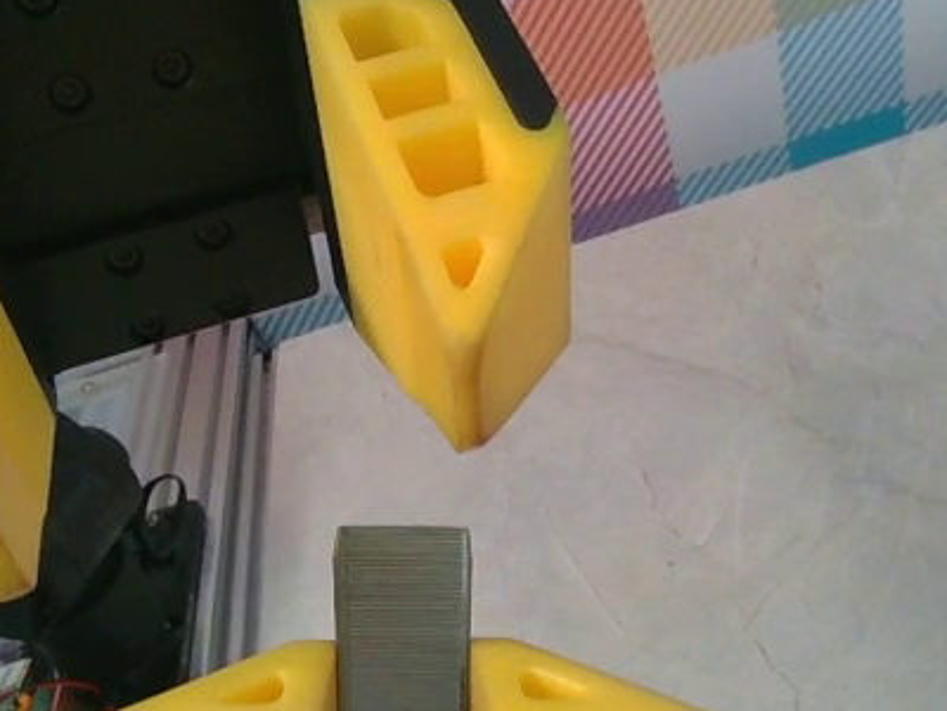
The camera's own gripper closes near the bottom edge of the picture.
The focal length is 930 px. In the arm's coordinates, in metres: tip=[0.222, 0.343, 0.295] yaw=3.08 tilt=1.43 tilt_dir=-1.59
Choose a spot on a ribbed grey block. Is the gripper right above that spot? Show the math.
Ribbed grey block: pixel (401, 574)
Going straight down, the gripper lands at: (401, 691)
Gap right in the image ~ 0.003 m
Gap up in the image ~ 0.004 m
Image right, in the arm's axes = (cos(yaw), sin(yaw)) = (cos(3.08), sin(3.08)) = (-0.998, 0.062)
Image up, in the arm's axes = (-sin(yaw), cos(yaw)) = (-0.062, -0.998)
Move = gap right * image right + gap up * image up = 0.003 * (-0.998, 0.062) + 0.004 * (-0.062, -0.998) = (-0.003, -0.004) m
Target = tip + move = (0.222, 0.343) + (-0.003, -0.004) = (0.219, 0.339) m
Length of the move = sqrt((-0.003)**2 + (-0.004)**2) = 0.005 m
Lined up (within 0.02 m)? 0.005 < 0.02, so yes
